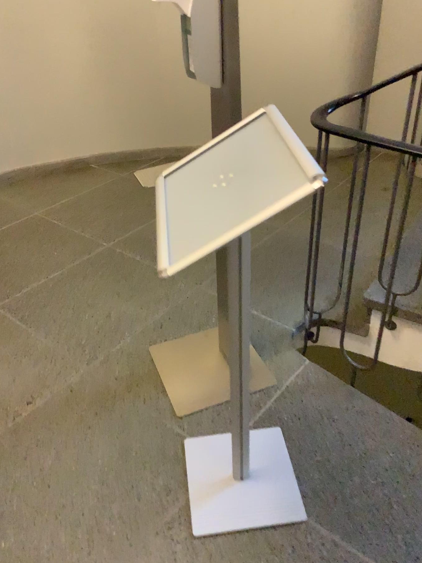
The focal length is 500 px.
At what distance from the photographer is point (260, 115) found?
1103mm

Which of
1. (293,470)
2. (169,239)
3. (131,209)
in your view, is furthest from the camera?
(131,209)

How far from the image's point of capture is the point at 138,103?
3.60 meters

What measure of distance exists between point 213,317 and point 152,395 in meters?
0.50

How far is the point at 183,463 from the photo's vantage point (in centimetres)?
161

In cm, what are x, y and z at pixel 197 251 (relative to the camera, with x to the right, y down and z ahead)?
(-2, -5, 87)

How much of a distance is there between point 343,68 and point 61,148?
2065 mm

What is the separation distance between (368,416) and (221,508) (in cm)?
61

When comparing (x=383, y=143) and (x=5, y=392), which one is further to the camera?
(x=5, y=392)

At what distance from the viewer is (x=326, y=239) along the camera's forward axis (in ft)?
7.37

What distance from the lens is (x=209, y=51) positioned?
1.29 meters

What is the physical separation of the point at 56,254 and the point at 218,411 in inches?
55.7

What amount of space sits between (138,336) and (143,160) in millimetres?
2023

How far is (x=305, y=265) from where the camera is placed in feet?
5.87

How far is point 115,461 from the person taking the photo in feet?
5.32

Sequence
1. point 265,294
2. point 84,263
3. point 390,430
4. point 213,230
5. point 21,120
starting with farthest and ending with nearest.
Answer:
point 21,120, point 84,263, point 265,294, point 390,430, point 213,230

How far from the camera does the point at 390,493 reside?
1.50 m

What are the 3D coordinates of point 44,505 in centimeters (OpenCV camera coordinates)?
(-50, 67, 151)

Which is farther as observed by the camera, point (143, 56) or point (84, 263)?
point (143, 56)

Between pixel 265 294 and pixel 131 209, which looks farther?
pixel 131 209

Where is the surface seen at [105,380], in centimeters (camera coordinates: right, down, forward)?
(-40, 38, 192)

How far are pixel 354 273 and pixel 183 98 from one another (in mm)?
2255

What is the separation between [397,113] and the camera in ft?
9.66
